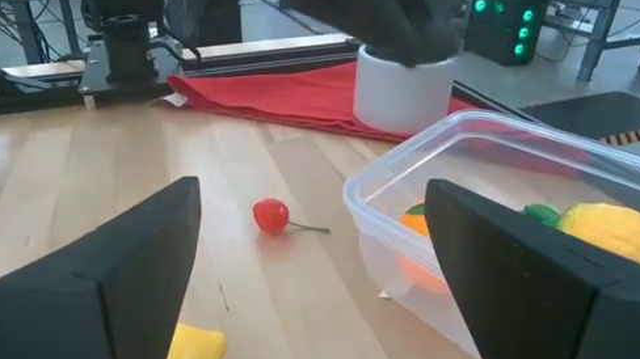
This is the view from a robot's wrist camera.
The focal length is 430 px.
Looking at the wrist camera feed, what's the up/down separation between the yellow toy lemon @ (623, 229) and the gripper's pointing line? Down: 8 cm
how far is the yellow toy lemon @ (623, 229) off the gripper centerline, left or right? Right: 19 cm
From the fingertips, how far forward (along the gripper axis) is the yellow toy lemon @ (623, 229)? 11 cm
